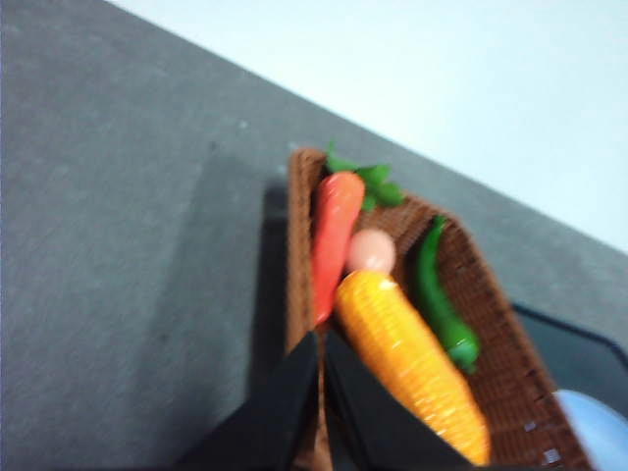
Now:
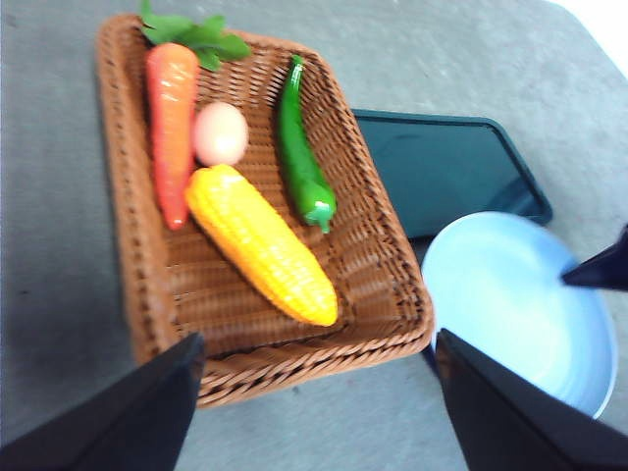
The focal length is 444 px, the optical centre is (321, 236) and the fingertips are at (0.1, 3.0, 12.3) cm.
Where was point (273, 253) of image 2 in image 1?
[424, 365]
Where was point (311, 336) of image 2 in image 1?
out of view
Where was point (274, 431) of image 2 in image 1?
out of view
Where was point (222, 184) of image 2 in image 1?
[378, 285]
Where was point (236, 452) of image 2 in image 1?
out of view
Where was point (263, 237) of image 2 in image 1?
[415, 345]
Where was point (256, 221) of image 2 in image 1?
[409, 328]
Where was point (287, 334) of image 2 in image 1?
out of view
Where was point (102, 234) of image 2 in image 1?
[246, 311]
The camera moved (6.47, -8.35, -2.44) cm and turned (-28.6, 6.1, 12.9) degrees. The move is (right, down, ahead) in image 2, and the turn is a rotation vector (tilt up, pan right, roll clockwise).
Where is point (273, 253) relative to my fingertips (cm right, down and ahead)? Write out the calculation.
Same point in image 1: (424, 365)
Lens distortion: small
Without the rotation = (424, 365) rotated by (28.6, -6.1, -12.9) degrees = (375, 119)
Disparity in y = 119 - 253 = -134 px
Pixels from centre = 119 - 236 = -117 px
Depth = (focal length × move down - pixels from centre × move ahead) / disparity = (444 × (-8.35) - (-117) × (-2.44)) / (-134) = (-3707.4 - 285.48) / (-134) = -3992.88 / (-134) = 29.8 cm
Right of the camera = (x - centre x) × depth / focal length = (273 - 321) × 29.8 / 444 = -3.2 cm
Down from the camera = (y - centre y) × depth / focal length = (253 - 236) × 29.8 / 444 = 1.1 cm
From the fingertips = (right, down, depth) - fingertips = (-3.2, 1.1, 29.8) - (0.1, 3.0, 12.3) = (-3.3, -1.9, 17.5) cm
Between the fingers? no
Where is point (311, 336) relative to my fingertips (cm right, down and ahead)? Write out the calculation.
Same point in image 1: out of view, so can't triangulate
Depth ≈ 32.6 cm
Right of the camera = (x - centre x) × depth / focal length = (311 - 321) × 32.6 / 444 = -0.7 cm
Down from the camera = (y - centre y) × depth / focal length = (336 - 236) × 32.6 / 444 = 7.3 cm
From the fingertips = (right, down, depth) - fingertips = (-0.7, 7.3, 32.6) - (0.1, 3.0, 12.3) = (-0.8, 4.3, 20.3) cm
Between the fingers? no
